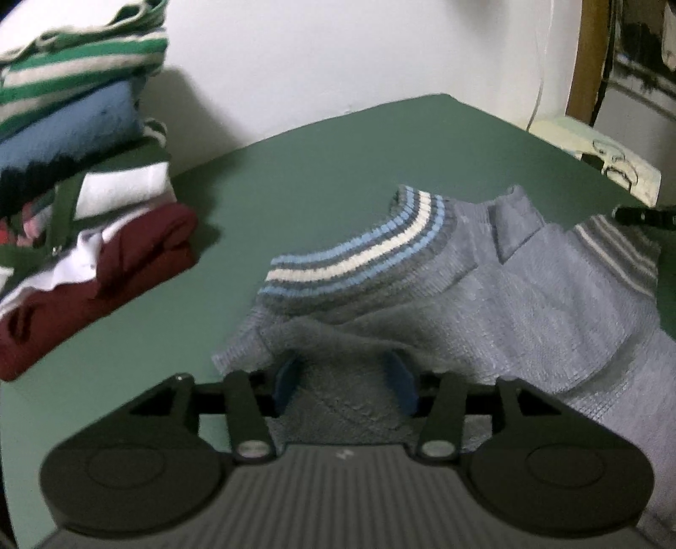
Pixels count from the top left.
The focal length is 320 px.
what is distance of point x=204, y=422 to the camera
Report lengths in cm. 14.3 cm
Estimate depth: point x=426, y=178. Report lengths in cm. 30.3 cm
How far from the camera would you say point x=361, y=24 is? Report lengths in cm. 36.0 cm
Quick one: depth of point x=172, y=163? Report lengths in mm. 339 mm
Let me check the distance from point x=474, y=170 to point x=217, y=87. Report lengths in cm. 32.5 cm
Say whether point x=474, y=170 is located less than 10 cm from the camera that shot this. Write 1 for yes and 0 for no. 0
